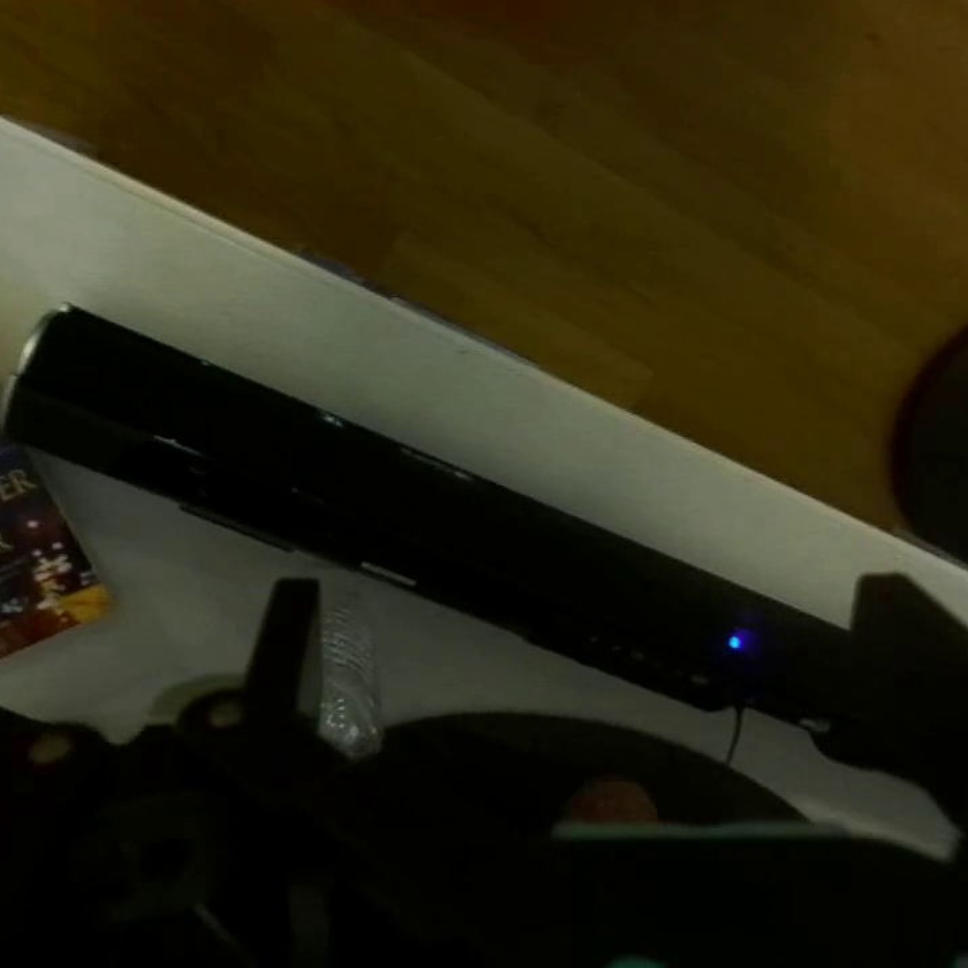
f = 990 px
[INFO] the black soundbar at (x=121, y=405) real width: 68 millimeters
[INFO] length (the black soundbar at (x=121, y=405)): 456 millimeters
